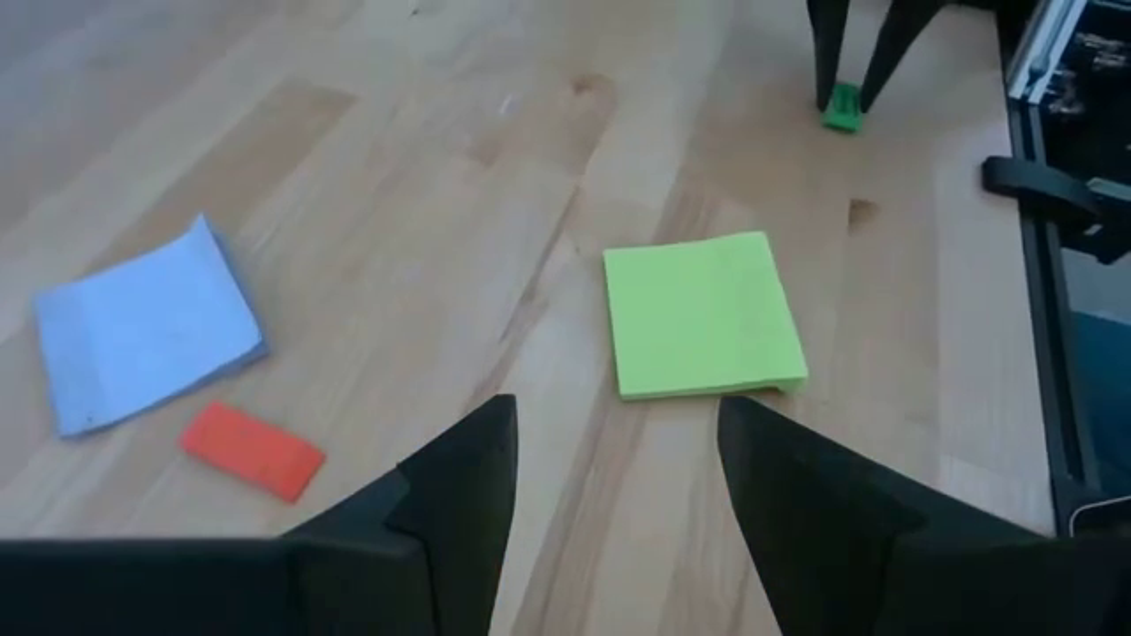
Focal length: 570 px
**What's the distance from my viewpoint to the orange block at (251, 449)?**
20.9 cm or so.

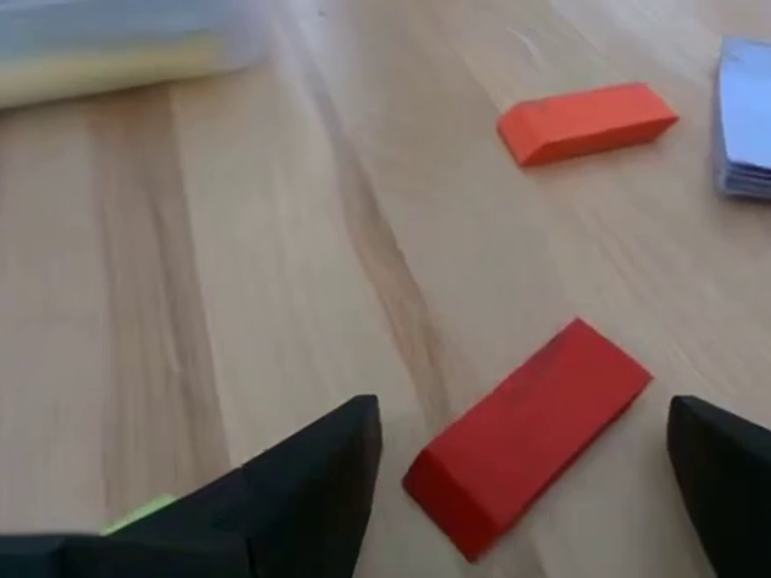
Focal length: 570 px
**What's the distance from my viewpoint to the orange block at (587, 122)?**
16.3 cm or so.

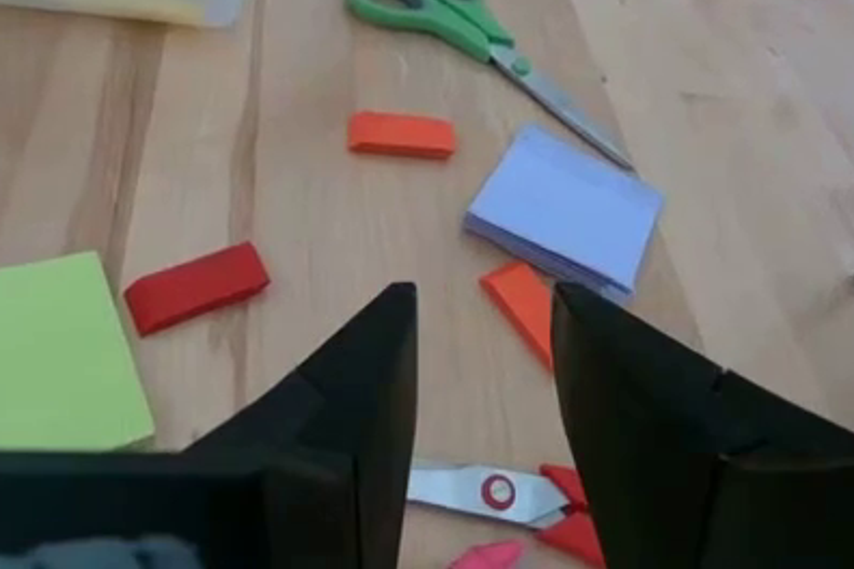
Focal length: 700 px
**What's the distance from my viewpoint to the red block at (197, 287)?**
25.5 cm or so.

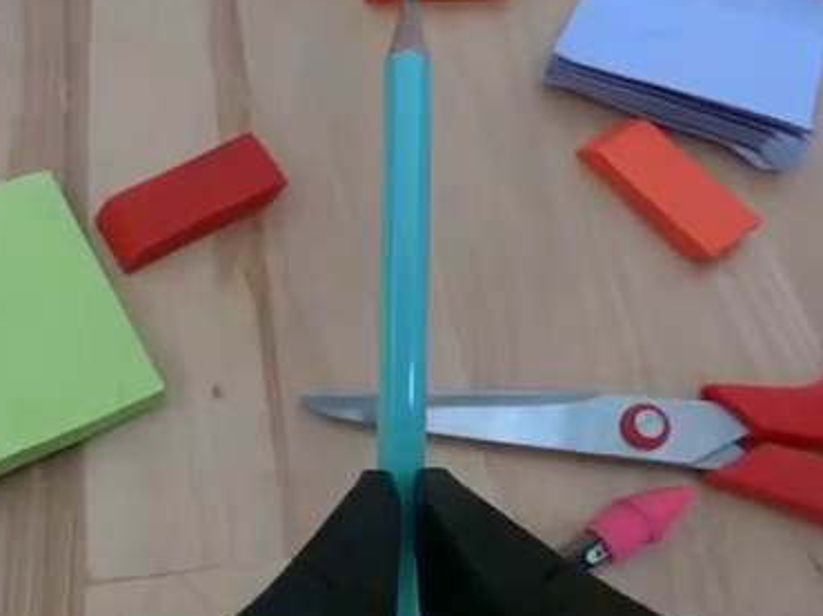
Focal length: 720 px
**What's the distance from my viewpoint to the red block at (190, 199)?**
19.1 cm or so.

